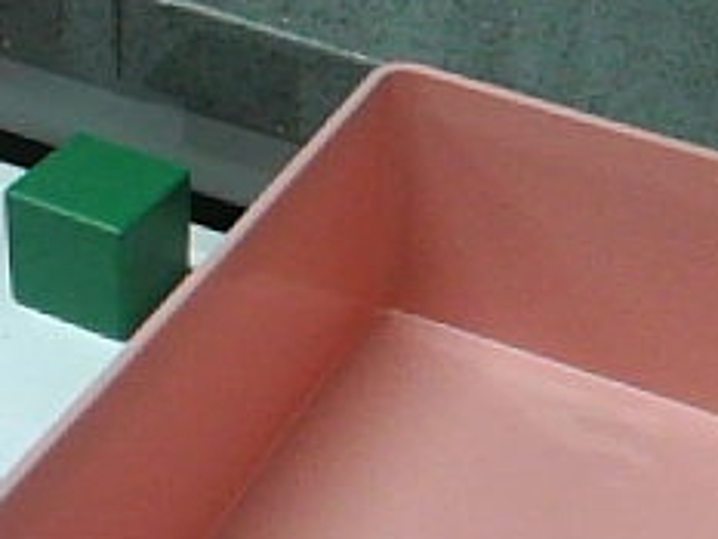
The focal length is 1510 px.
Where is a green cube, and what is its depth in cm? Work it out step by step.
Position in the image: (97, 223)
Opposite edges: (67, 320), (123, 150)
Apparent size = √((123 − 67)² + (320 − 150)²) = 179 px
Real size ≈ 6.5 cm
Distance = focal length × real size / apparent size = 1510 × 6.5 / 179 = 54.8 cm
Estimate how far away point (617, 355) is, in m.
0.553
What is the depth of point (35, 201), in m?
0.533
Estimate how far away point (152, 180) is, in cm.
54.9
